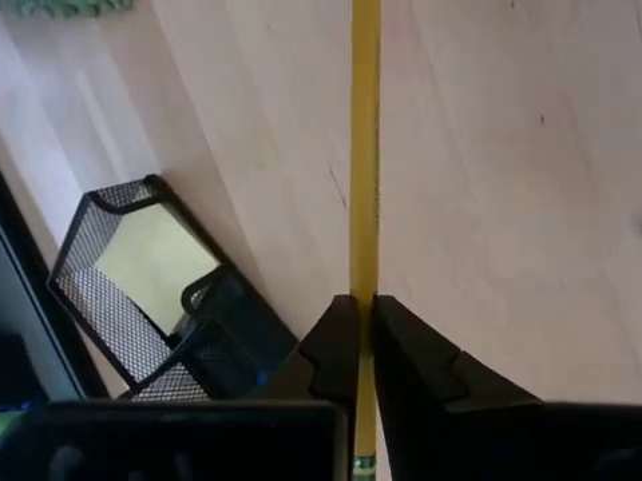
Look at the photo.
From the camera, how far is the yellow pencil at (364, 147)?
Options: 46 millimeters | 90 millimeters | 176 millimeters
90 millimeters
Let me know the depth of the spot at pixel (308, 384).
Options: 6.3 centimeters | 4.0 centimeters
6.3 centimeters
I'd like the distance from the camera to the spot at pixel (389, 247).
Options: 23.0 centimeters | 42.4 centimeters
23.0 centimeters
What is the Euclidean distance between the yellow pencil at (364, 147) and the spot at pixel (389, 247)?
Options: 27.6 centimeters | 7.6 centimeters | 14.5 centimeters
14.5 centimeters
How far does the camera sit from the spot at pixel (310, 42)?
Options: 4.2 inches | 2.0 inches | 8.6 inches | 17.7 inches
8.6 inches
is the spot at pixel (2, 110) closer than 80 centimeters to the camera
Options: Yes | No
Yes
